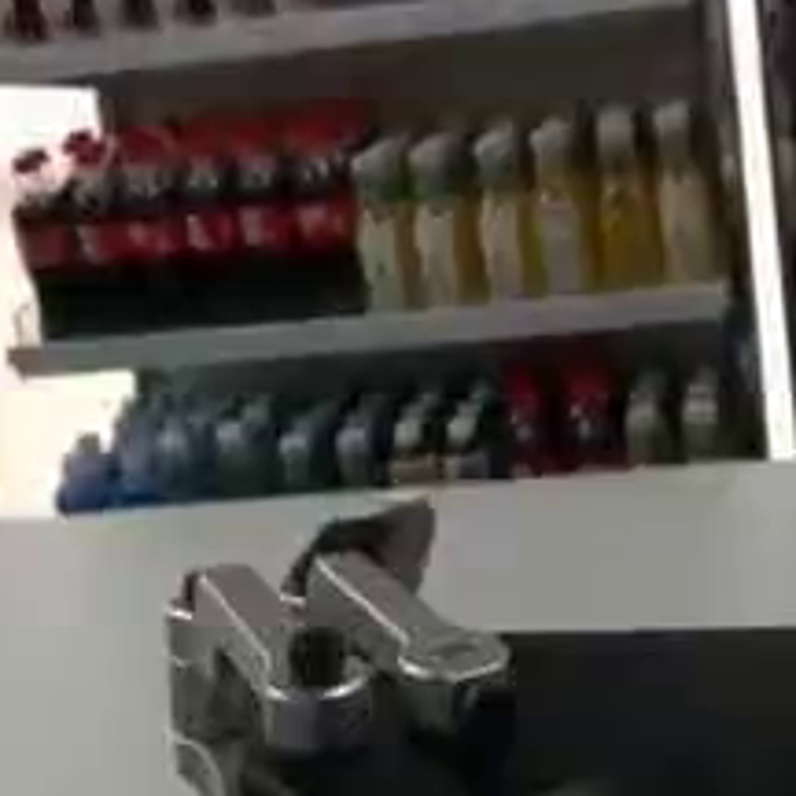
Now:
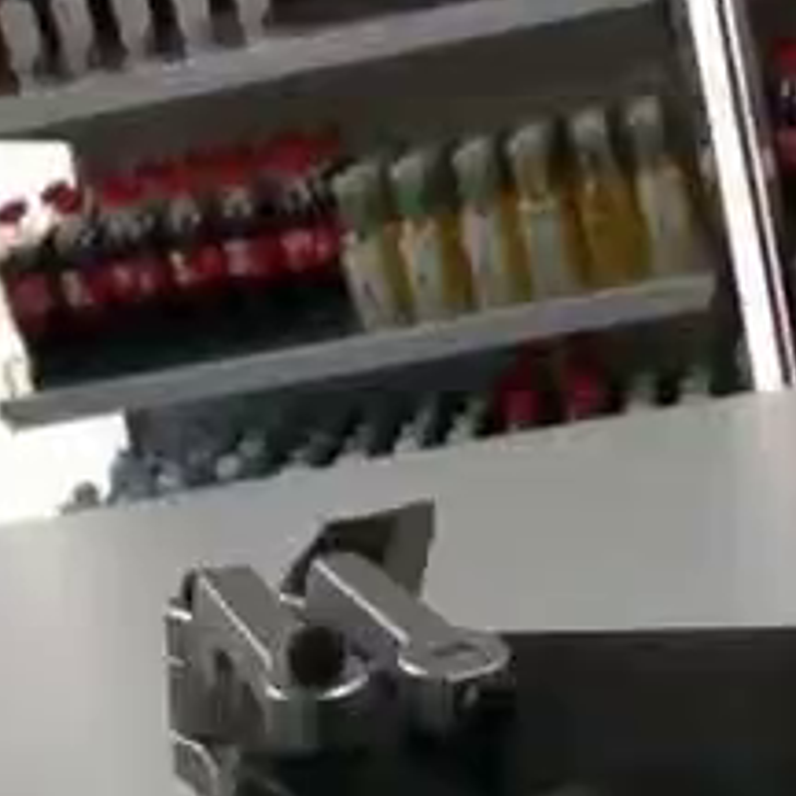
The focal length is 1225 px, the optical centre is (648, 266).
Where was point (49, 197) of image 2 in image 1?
[70, 147]
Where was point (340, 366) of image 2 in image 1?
[347, 343]
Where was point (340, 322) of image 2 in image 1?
[350, 300]
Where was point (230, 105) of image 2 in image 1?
[256, 71]
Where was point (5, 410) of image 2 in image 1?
[13, 357]
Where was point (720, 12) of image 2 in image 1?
[756, 21]
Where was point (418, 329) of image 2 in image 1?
[427, 314]
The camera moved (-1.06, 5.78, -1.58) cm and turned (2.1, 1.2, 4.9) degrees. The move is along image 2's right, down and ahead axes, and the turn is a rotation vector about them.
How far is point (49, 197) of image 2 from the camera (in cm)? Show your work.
Same point in image 1: (70, 147)
Lens distortion: small
Without the rotation = (70, 147) rotated by (-2.1, -1.2, -4.9) degrees = (33, 242)
Shift in y = 242 - 197 = 45 px
Pixels from centre = 242 - 266 = -24 px
Depth = (focal length * move down - pixels from centre * move ahead) / shift = (1225 * 5.78 - (-24) * (-1.58)) / 45 = (7080.5 - 37.92) / 45 = 7042.58 / 45 = 156.5 cm
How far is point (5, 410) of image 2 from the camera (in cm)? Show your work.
Same point in image 1: (13, 357)
Lens distortion: small
Without the rotation = (13, 357) rotated by (-2.1, -1.2, -4.9) degrees = (-10, 459)
Shift in y = 459 - 410 = 49 px
Pixels from centre = 459 - 266 = 193 px
Depth = (focal length * move down - pixels from centre * move ahead) / shift = (1225 * 5.78 - 193 * (-1.58)) / 49 = (7080.5 - (-304.94)) / 49 = 7385.44 / 49 = 150.7 cm
